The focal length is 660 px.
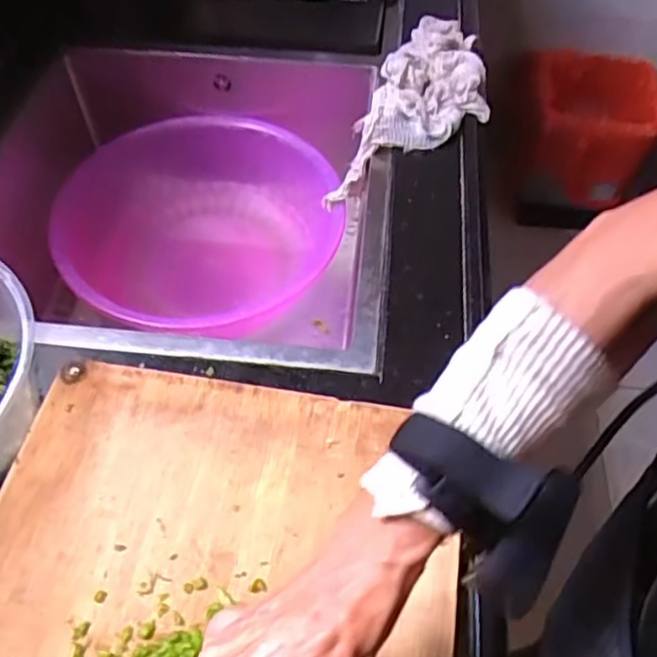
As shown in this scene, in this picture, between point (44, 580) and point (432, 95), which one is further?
point (432, 95)

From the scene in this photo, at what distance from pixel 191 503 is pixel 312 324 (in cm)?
38.7

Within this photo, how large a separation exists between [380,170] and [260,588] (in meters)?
0.48

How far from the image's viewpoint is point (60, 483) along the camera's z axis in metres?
0.47

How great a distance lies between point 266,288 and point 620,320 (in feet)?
2.21

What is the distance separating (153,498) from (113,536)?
3.6 centimetres

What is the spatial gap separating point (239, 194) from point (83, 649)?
2.245 feet

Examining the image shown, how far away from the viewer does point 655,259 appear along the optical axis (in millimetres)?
279

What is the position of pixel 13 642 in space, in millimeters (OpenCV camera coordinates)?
(-198, 198, 415)

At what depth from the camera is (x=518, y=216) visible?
170.7cm

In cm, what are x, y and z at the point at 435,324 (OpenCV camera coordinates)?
(9.5, -0.3, 58.7)

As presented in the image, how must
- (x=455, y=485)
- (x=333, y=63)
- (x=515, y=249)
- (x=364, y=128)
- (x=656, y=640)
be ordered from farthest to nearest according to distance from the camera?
1. (x=515, y=249)
2. (x=333, y=63)
3. (x=364, y=128)
4. (x=656, y=640)
5. (x=455, y=485)

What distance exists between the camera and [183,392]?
0.52 meters

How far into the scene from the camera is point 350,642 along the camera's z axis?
288 millimetres

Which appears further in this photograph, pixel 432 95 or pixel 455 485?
pixel 432 95

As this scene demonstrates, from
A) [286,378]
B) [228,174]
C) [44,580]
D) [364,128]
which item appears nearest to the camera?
[44,580]

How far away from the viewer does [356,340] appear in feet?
1.93

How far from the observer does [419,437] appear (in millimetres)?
310

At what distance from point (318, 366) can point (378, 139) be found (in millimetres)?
292

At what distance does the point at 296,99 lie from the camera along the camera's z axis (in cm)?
89.4

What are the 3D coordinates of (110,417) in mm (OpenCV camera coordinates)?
(-168, 69, 508)

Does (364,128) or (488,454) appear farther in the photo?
(364,128)

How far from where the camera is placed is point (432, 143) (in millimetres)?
739
